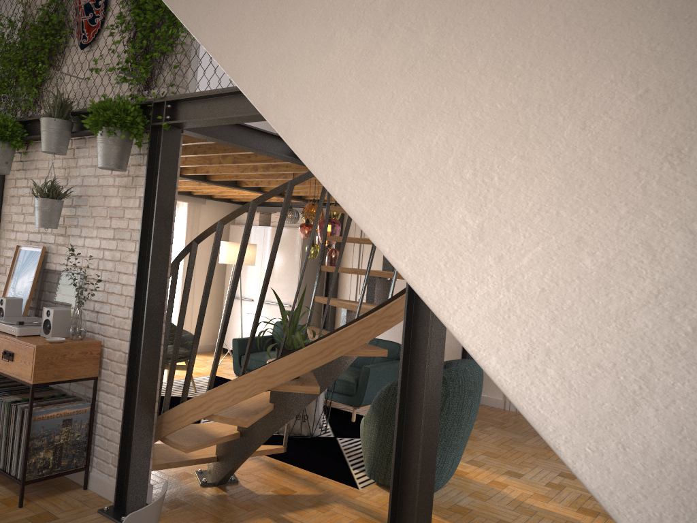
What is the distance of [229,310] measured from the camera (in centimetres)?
361

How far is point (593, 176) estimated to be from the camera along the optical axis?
420 millimetres

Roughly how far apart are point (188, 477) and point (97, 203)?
2026 millimetres

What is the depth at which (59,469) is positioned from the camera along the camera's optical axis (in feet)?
12.4

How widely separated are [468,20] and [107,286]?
3941 mm

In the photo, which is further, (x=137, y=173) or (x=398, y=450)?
(x=137, y=173)

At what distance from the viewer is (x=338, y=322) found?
344 inches

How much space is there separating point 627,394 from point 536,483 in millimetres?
4872

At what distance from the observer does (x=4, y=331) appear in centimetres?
393

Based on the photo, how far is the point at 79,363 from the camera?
384 cm

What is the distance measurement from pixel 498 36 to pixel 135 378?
12.1ft

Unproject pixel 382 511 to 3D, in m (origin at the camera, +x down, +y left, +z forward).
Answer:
(1.81, -0.23, 3.97)

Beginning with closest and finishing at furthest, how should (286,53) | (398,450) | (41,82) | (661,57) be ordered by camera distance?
(661,57)
(286,53)
(398,450)
(41,82)

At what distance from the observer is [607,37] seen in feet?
1.38

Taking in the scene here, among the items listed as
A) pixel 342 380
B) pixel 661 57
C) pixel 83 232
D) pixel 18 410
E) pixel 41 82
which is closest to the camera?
pixel 661 57

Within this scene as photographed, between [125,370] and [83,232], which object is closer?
[125,370]

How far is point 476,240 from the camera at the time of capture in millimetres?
468

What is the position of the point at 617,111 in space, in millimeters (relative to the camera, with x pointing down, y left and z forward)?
(-85, -184, 414)

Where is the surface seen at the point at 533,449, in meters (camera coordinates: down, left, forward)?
(2.00, -1.74, 5.65)

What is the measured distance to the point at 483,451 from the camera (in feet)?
17.9

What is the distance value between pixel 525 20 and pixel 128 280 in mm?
3777

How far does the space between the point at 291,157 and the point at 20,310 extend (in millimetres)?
2249

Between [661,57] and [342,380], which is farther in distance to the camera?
[342,380]
